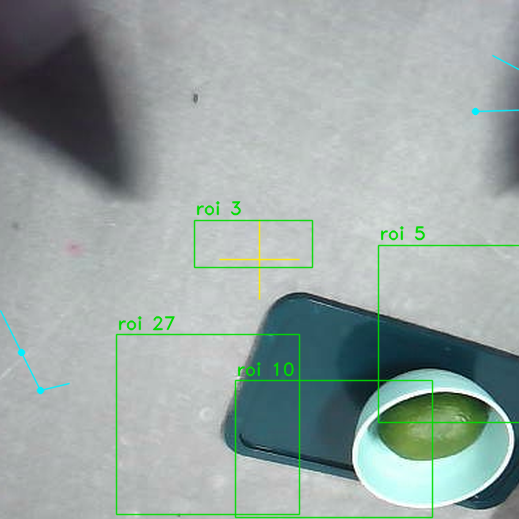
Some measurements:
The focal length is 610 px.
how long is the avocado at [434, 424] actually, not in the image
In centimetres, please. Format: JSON {"value_cm": 8.3}
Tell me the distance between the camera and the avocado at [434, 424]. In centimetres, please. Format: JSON {"value_cm": 44.5}
